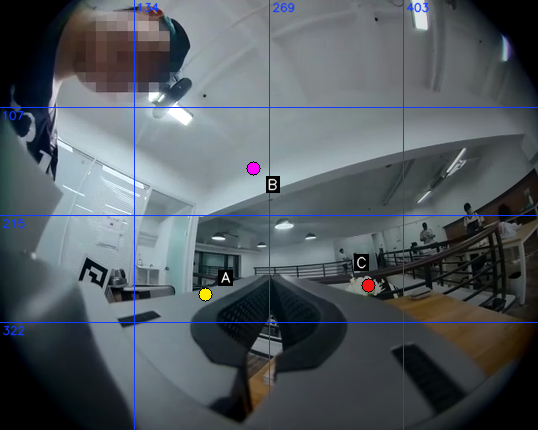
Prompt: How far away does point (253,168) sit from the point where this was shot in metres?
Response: about 2.19 metres

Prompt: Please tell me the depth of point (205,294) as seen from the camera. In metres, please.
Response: about 0.06 metres

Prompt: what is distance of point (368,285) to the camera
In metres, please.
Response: about 0.44 metres

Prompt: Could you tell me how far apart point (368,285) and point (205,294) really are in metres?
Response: about 0.65 metres

